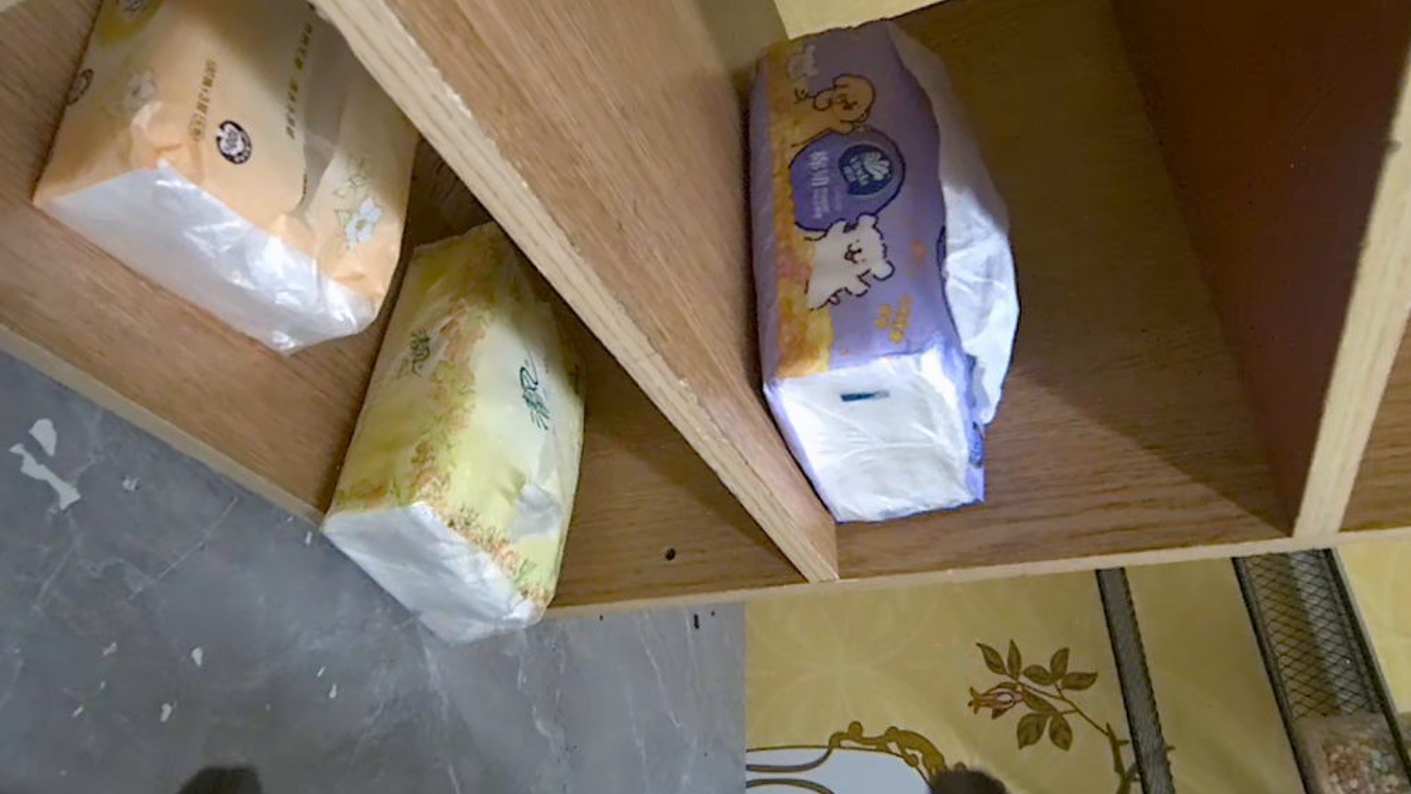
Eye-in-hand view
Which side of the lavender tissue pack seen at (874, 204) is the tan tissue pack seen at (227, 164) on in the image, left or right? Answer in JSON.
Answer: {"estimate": "left"}
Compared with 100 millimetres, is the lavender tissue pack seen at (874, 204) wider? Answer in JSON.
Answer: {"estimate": false}
